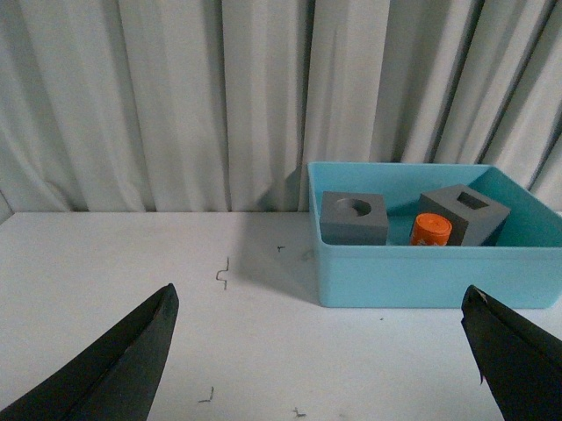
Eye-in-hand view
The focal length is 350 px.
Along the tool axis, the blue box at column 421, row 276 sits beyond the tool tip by 0.24 m.
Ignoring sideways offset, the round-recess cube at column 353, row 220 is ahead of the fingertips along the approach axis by 0.31 m.
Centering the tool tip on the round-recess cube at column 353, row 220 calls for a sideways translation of 0.08 m right.
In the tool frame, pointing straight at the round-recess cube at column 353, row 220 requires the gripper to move down.
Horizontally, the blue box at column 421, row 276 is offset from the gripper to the right.
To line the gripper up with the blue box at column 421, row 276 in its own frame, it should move 0.16 m right and 0.20 m down.
